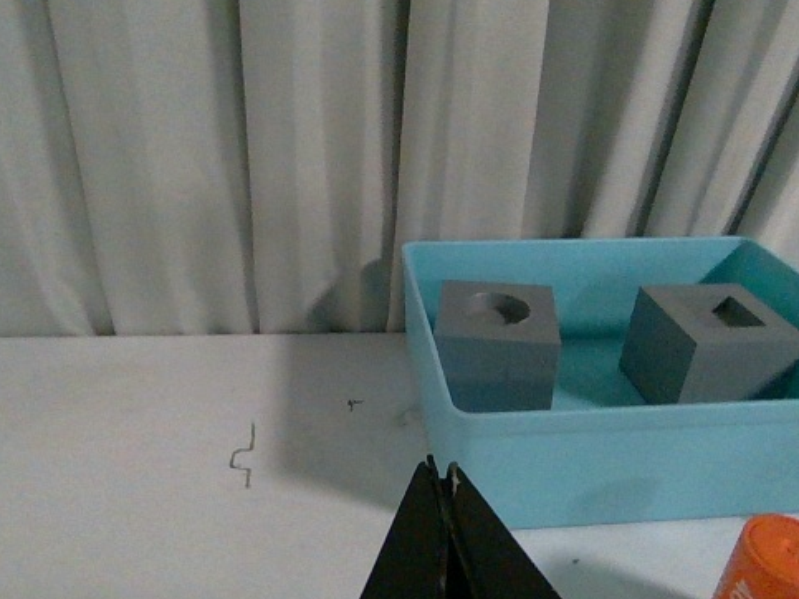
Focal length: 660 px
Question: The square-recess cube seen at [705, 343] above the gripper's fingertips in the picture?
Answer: Yes.

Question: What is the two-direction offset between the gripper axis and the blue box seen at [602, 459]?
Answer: To center the blue box seen at [602, 459] on the tool axis, the gripper moves 133mm to the right and 194mm down.

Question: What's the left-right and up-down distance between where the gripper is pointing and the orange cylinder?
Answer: In the wrist camera view, aligning the jaws with the orange cylinder takes a move of 187mm to the right and 182mm down.

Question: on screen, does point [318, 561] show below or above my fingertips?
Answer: In the image, point [318, 561] is below the fingertips.

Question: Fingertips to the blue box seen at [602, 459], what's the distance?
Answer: The separation between the fingertips and the blue box measures 324mm.

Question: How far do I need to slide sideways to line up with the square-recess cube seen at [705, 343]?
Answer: To line the gripper up with the square-recess cube seen at [705, 343], it needs to move 234mm to the right.

